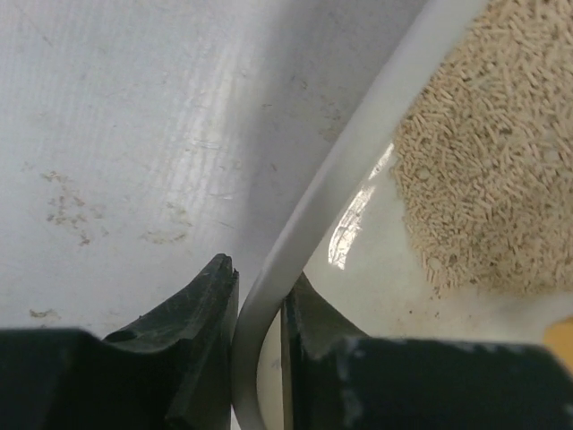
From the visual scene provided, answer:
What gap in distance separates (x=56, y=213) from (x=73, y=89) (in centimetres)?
5.9

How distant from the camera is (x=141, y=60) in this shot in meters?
0.151

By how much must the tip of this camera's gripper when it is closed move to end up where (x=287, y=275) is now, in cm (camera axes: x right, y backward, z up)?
(1.2, 4.3, 0.2)

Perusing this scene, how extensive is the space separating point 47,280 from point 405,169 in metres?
0.181

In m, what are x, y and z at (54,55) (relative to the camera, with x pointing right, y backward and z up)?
(-0.093, -0.150, 0.063)

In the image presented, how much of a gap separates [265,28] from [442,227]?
11.5 centimetres

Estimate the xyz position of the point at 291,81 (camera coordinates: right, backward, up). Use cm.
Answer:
(0.2, -15.4, 5.3)

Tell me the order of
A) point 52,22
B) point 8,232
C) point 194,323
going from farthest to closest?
point 8,232
point 52,22
point 194,323

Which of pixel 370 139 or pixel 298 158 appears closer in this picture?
pixel 370 139

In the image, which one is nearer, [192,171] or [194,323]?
[194,323]

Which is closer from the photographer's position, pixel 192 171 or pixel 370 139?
pixel 370 139

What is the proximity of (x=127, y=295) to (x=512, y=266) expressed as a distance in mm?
189

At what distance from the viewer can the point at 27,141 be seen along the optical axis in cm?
16.3

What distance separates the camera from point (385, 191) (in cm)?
17.3

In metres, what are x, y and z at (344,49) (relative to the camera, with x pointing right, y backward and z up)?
(0.022, -0.148, 0.063)

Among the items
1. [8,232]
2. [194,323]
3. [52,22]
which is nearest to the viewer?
[194,323]

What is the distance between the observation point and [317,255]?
18.4 cm

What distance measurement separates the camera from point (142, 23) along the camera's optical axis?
0.480 ft

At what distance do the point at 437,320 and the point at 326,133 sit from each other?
0.372 feet

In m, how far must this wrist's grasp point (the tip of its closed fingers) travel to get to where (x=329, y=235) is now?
0.045

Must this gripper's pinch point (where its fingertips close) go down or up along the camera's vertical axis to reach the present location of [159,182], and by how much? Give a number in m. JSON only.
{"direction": "up", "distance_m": 0.033}

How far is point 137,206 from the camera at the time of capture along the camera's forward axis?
0.175m

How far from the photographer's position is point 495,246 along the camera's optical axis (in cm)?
18.3

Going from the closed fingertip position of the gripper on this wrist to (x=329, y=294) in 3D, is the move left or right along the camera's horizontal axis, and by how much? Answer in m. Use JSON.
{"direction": "right", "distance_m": 0.033}

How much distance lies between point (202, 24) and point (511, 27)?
11.6cm

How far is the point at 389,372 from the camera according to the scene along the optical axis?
0.105 ft

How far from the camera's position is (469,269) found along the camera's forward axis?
0.617 ft
